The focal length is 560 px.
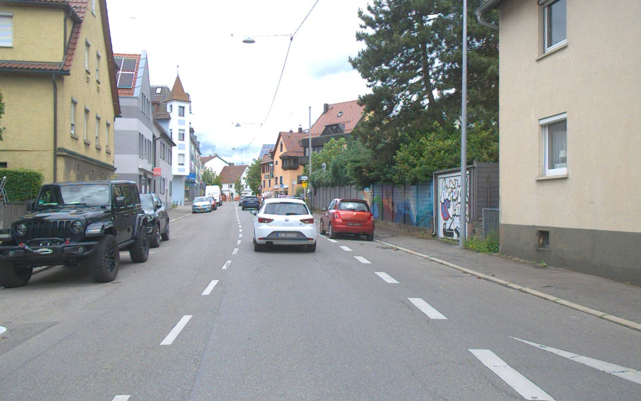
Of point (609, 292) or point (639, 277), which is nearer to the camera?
point (609, 292)

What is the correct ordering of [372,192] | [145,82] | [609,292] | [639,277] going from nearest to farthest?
1. [609,292]
2. [639,277]
3. [372,192]
4. [145,82]

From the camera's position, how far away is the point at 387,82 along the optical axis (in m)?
24.0

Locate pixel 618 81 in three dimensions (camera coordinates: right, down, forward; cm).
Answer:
(592, -224, 1103)

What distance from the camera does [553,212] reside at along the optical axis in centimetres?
1317

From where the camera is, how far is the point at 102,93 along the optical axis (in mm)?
28210

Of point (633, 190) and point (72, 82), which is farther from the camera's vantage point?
point (72, 82)

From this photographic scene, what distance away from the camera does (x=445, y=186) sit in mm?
20330

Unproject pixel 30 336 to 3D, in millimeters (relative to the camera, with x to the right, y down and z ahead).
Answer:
(-3292, 1472, 6378)

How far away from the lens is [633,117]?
34.8 ft

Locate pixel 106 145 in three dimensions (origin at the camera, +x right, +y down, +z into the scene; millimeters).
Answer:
(-11138, -2750, 29149)

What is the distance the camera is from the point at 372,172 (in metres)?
25.4

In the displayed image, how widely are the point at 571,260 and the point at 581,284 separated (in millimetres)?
2325

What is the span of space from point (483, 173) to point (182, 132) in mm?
61126

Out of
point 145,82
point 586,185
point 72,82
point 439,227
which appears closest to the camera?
point 586,185

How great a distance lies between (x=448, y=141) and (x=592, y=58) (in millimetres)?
9330

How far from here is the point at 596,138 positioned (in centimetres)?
1174

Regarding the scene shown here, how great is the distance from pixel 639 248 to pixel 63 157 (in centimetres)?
1974

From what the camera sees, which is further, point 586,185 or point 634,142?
point 586,185

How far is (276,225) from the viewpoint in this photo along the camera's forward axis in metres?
14.6

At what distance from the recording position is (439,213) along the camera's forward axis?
2082 centimetres

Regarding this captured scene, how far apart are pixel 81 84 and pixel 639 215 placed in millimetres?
22105

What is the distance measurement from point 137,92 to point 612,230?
117 feet
